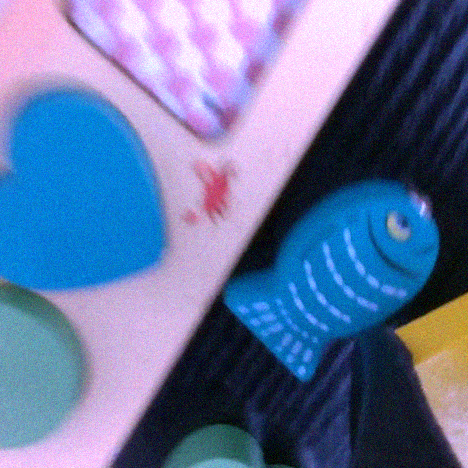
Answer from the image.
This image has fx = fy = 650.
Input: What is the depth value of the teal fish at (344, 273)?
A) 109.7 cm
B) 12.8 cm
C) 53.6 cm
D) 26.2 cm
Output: B)
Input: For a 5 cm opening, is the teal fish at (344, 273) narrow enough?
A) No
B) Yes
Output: B)
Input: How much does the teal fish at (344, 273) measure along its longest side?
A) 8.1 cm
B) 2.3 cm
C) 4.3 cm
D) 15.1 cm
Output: C)
